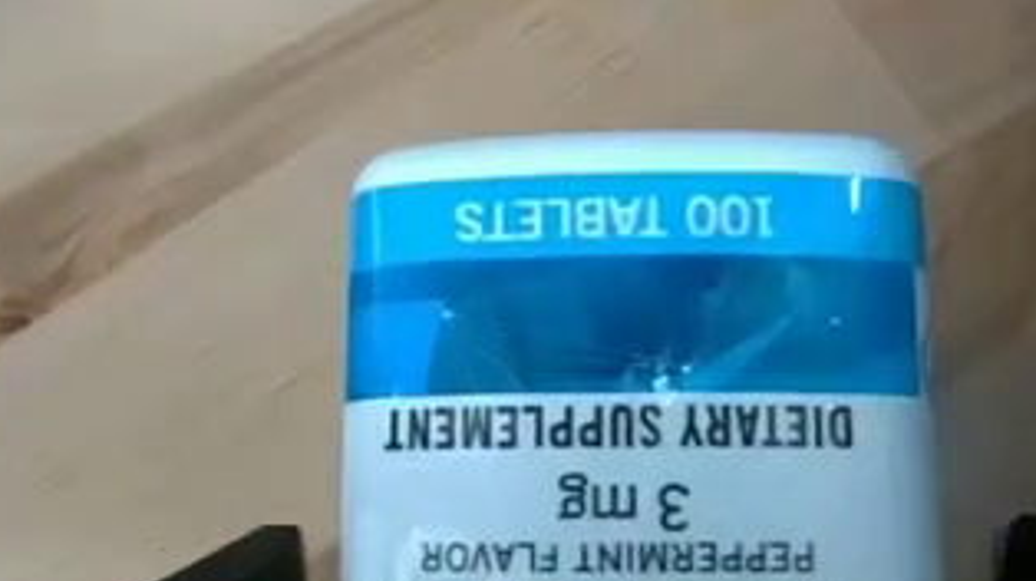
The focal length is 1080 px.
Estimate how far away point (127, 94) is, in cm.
14.1
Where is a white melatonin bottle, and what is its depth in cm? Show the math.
Position in the image: (651, 477)
Edge pixels: (341, 566), (938, 566)
Size in pixels = 938 - 341 = 597 px
Real size ≈ 4.9 cm
Distance = focal length · real size / size in pixels = 1080 · 4.9 / 597 = 8.9 cm
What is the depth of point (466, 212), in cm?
9.2
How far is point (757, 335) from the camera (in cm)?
8.7
